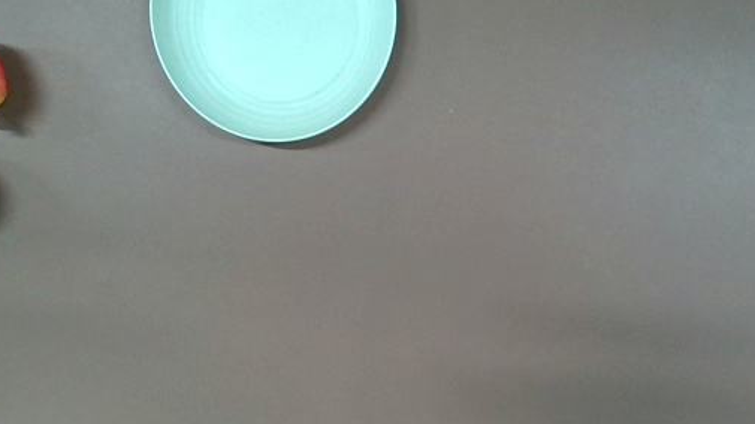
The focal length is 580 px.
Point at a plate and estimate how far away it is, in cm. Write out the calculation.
Pixel: (272, 5)
Edges: (151, 20), (395, 20)
Size in pixels = 395 - 151 = 244 px
Actual size ≈ 22.6 cm
Distance = focal length * actual size / size in pixels = 580 * 22.6 / 244 = 53.7 cm
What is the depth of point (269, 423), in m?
0.621
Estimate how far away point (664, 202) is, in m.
0.566
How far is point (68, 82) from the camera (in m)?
0.570
